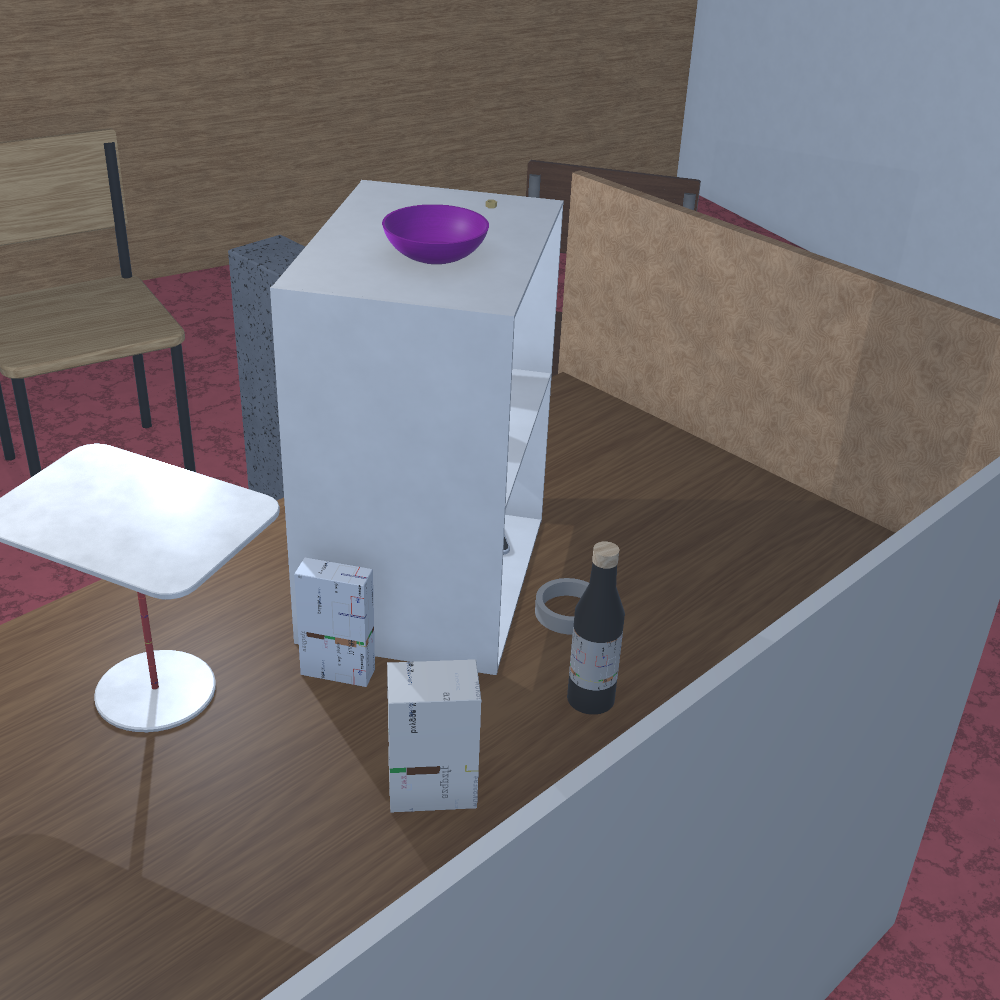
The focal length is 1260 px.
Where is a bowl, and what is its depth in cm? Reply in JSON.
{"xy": [435, 230], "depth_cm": 149.9}
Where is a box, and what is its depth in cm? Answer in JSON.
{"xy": [433, 735], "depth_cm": 135.8}
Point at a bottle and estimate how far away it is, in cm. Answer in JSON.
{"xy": [597, 636], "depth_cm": 149.4}
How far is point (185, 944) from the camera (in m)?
1.263
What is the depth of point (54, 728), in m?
1.507
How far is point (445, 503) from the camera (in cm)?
148.6
